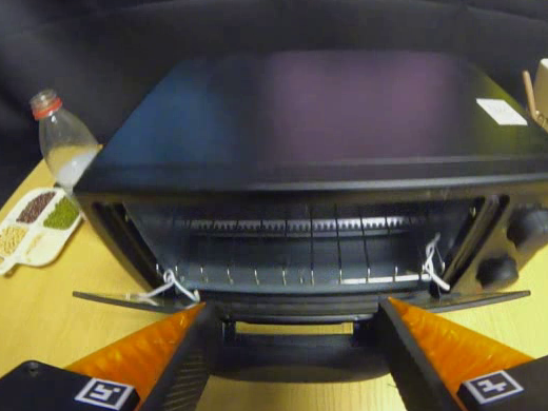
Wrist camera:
Which lies at the greater depth: the small divided tray at x=36, y=229 or the surface at x=270, y=103?
The small divided tray at x=36, y=229 is more distant.

need distance the small divided tray at x=36, y=229 to the plastic bottle at x=63, y=140
I need it in centimeters.
About 22.8 centimeters.

Tell me the distance from the viewpoint to the surface at x=297, y=181. I need it in centimeters.
Maybe 17.3 centimeters.

Give me the depth of the surface at x=200, y=173. I need it in centimeters.
Close to 18.4 centimeters.

What's the distance between the surface at x=104, y=387 and the surface at x=200, y=173? I need it in centimeters.
Best guess: 13.5 centimeters.

What distance separates the surface at x=388, y=71 from the camera? I need it in centimeters.
I'd estimate 26.3 centimeters.

Can you tell how far the plastic bottle at x=63, y=140 is from the camera? I need it in centimeters.
About 28.0 centimeters.

Farther one, the surface at x=104, y=387 or the surface at x=71, y=309?
The surface at x=71, y=309 is further.

